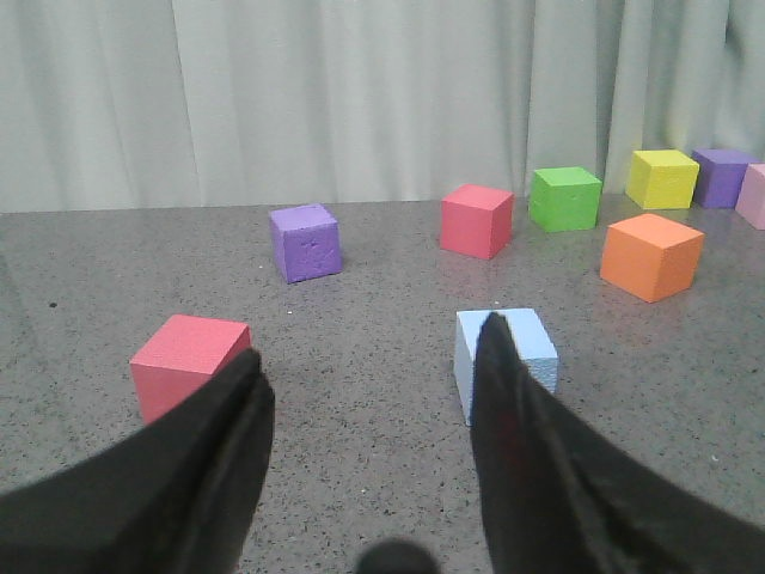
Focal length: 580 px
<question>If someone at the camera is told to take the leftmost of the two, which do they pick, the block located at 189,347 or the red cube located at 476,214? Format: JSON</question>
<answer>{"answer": "the block"}</answer>
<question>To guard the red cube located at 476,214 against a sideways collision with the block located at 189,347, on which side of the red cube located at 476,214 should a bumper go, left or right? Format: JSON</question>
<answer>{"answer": "left"}</answer>
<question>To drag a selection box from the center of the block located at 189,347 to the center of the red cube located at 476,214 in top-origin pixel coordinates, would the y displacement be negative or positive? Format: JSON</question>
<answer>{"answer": "negative"}</answer>
